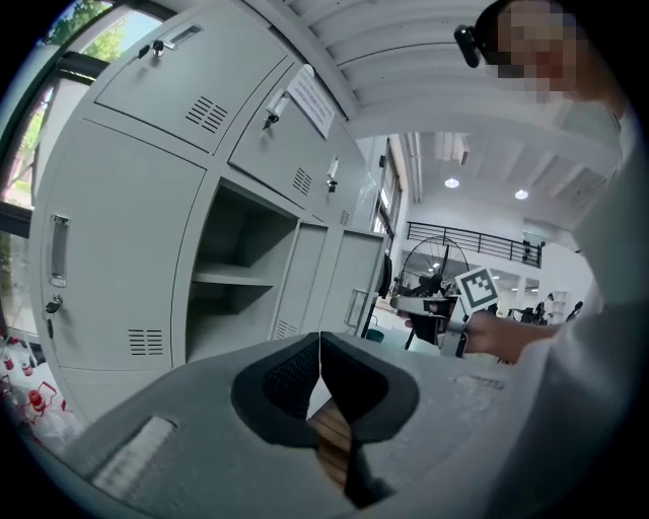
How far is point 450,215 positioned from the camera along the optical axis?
15.686 ft

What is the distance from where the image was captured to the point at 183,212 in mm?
206

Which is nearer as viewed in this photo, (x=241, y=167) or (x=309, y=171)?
(x=241, y=167)

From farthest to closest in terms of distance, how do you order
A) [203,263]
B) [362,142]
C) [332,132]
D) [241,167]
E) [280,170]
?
[362,142]
[332,132]
[203,263]
[280,170]
[241,167]

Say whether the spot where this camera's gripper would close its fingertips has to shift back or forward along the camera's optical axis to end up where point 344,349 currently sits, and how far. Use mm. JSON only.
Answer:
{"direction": "back", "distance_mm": 31}

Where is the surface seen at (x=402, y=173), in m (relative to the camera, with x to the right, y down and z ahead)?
(2.644, -2.812, 4.420)

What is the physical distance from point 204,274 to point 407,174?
5.896 metres

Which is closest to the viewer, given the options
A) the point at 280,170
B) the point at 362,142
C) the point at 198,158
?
the point at 198,158

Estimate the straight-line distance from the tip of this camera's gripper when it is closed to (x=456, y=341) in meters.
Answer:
0.240

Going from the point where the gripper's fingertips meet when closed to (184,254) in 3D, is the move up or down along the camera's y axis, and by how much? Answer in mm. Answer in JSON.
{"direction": "up", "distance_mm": 58}

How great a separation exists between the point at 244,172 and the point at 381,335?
2078 mm

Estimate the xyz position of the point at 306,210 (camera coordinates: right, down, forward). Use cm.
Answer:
(-5.1, -14.7, 46.2)

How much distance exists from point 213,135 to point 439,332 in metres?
0.571

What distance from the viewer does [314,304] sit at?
1.322ft

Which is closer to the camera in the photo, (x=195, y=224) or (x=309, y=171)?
(x=195, y=224)

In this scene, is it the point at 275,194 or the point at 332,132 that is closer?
the point at 275,194

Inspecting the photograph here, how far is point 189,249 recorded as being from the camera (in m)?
0.227

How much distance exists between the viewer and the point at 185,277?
0.226 meters

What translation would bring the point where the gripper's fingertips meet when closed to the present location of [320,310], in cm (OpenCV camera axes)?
(-1.4, 8.9, 28.5)

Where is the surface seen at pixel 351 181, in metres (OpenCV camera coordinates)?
(0.128, -0.344, 0.647)

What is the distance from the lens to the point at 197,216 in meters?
0.228

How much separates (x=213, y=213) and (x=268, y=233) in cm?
26.2

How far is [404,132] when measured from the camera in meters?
1.095

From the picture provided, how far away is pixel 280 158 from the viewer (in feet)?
1.102

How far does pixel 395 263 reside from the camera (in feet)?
16.960

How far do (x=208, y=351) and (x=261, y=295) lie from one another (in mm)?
245

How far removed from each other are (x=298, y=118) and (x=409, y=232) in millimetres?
6438
